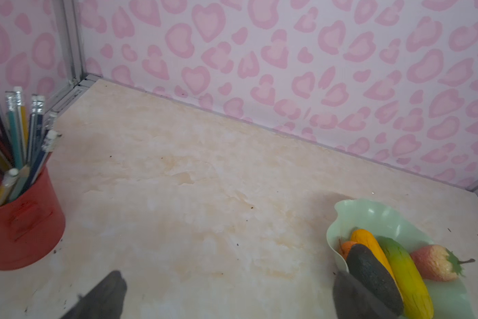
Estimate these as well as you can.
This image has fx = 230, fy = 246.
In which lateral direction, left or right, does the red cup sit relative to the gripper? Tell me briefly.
Looks like left.

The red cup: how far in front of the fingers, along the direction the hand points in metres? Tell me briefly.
Roughly 0.114 m ahead of the tips.

